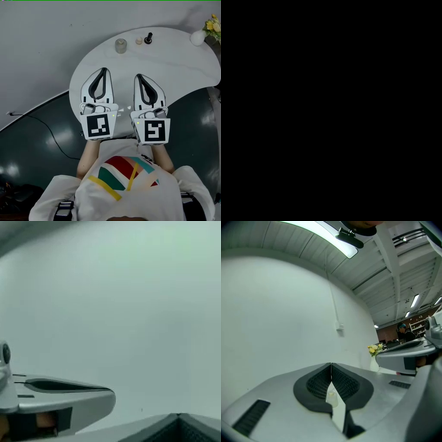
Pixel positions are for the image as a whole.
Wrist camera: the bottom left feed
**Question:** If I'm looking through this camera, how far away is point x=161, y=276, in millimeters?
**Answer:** 596 millimeters.

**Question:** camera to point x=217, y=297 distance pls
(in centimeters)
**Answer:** 45.1 centimeters.

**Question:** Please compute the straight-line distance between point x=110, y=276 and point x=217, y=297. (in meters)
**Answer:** 0.509 meters.

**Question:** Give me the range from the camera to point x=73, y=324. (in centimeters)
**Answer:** 73.8 centimeters.

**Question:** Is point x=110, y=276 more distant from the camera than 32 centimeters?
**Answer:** Yes.

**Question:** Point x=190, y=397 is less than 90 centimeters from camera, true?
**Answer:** Yes.

